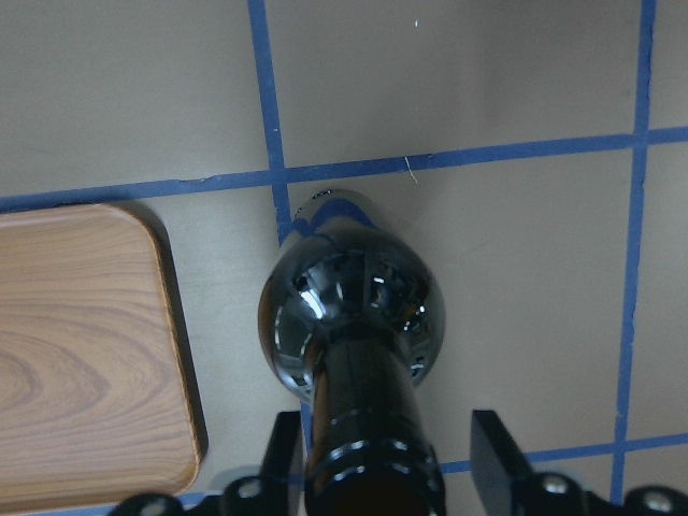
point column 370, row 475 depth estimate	10 centimetres
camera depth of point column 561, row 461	39 centimetres
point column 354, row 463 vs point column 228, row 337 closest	Point column 354, row 463
